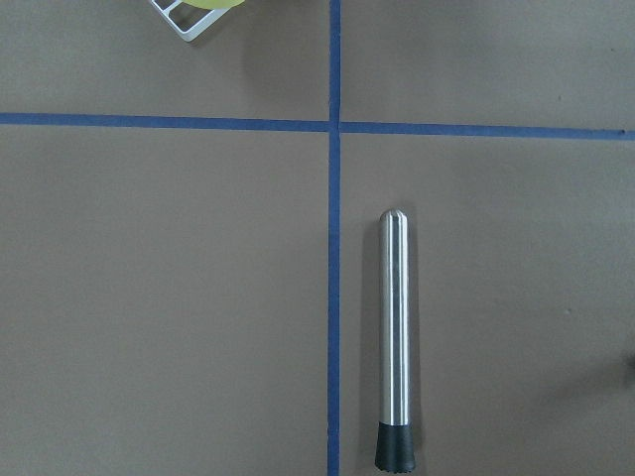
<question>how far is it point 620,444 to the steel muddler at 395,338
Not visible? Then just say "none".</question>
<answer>Just about 0.222 m.</answer>
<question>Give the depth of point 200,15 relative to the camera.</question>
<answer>I'd say 0.400 m.</answer>
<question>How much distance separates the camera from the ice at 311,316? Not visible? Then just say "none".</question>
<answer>none</answer>
